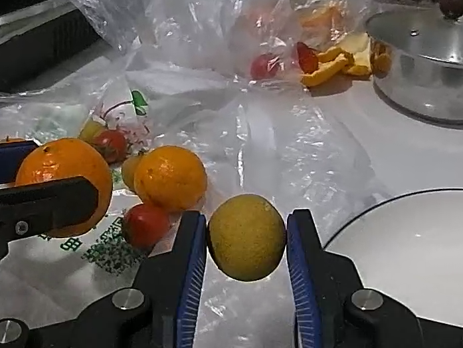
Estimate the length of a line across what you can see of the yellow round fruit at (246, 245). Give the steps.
Actual size ~ 2.6 cm
Edges: (246, 194), (246, 282)
Size in pixels = 282 - 194 = 88 px
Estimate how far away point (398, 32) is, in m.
0.385
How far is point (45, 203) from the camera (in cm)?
12.7
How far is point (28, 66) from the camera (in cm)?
44.0
